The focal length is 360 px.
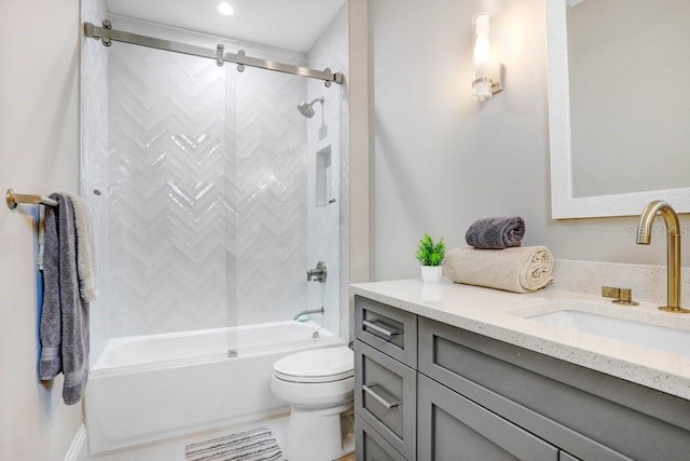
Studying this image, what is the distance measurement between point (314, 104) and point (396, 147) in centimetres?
99

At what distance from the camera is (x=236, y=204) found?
2795 mm

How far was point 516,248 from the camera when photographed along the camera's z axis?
121 cm

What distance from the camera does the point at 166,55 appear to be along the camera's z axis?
2.65 m

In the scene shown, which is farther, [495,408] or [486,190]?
[486,190]

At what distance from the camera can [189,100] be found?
272 centimetres

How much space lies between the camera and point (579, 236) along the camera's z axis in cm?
117

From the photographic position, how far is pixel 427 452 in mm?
1011

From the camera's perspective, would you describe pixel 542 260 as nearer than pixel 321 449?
Yes

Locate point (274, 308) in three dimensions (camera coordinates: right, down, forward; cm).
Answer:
(-57, 62, 286)

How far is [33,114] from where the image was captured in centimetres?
123

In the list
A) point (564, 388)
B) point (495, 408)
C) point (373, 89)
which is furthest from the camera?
point (373, 89)

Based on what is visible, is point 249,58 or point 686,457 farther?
point 249,58

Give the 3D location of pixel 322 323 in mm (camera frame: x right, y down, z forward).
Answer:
(-167, 700, 2697)

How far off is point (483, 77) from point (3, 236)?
5.59 feet

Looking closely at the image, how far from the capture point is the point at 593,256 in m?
1.13

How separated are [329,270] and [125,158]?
166 centimetres

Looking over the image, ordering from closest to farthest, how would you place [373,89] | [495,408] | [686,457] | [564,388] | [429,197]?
1. [686,457]
2. [564,388]
3. [495,408]
4. [429,197]
5. [373,89]

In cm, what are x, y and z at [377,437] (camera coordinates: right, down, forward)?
(12, 74, 128)

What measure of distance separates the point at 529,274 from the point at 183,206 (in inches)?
95.5

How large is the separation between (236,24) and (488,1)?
193cm

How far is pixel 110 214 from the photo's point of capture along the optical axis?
2.49m

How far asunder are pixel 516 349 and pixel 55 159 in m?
1.80
